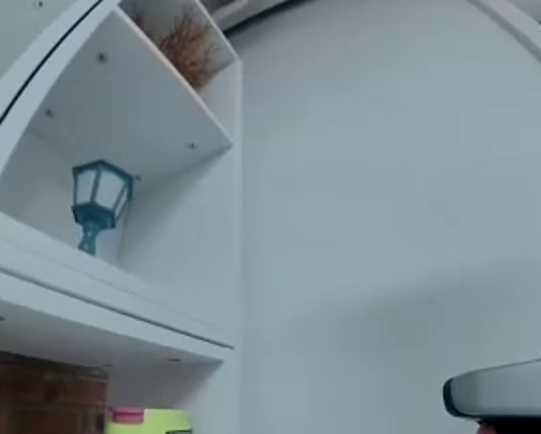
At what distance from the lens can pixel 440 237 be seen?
0.490m

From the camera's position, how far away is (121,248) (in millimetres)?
495

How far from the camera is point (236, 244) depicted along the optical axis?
390 mm

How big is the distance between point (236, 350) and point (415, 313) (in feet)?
0.998

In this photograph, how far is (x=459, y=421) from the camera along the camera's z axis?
314mm

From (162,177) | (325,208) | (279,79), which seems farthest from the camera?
(279,79)

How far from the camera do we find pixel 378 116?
2.319 feet

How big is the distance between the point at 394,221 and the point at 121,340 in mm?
498

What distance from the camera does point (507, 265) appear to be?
0.416 m

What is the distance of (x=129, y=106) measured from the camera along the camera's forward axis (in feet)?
1.337

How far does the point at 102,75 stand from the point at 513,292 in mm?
673

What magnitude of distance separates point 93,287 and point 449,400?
0.794 feet

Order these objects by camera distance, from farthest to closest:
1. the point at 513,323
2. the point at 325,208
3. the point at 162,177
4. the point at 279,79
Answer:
the point at 279,79 > the point at 325,208 > the point at 162,177 > the point at 513,323

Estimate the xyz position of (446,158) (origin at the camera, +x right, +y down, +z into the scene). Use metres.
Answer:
(0.351, -0.135, 0.574)

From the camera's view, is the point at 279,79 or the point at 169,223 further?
the point at 279,79

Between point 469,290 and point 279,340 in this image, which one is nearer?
point 469,290

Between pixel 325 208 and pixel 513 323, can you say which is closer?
pixel 513 323

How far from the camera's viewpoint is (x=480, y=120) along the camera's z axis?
592mm

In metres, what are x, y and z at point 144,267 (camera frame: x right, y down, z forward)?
(-0.201, 0.073, 0.437)

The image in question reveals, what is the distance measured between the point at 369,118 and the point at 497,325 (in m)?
0.529

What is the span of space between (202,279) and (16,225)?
24.9cm

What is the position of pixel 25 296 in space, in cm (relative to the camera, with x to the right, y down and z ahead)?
(-14.2, 3.6, 13.1)

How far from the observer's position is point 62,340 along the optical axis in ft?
0.654
